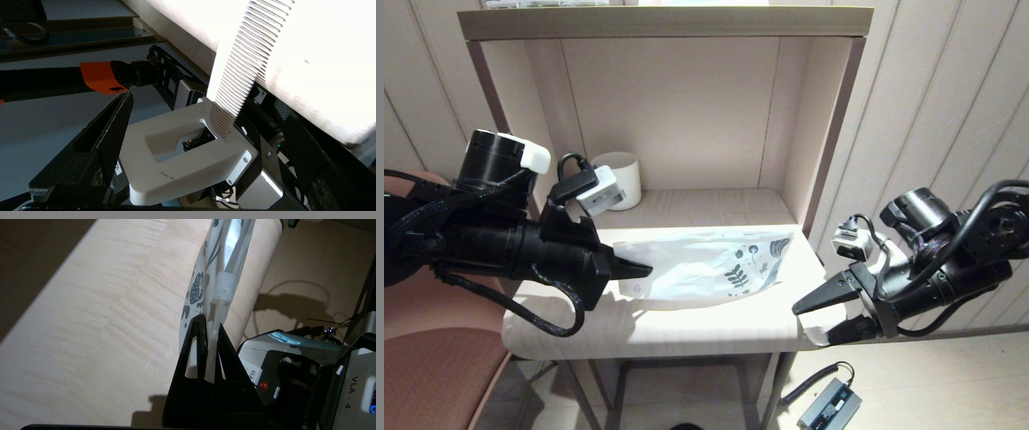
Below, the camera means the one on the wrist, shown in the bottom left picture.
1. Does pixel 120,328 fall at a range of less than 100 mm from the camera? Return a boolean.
False
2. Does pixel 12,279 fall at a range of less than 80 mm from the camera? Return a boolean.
False
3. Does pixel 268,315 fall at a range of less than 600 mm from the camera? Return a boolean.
False
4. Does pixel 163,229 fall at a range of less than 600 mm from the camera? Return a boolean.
True
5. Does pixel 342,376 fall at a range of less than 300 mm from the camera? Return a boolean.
False
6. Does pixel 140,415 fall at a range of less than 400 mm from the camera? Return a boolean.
True
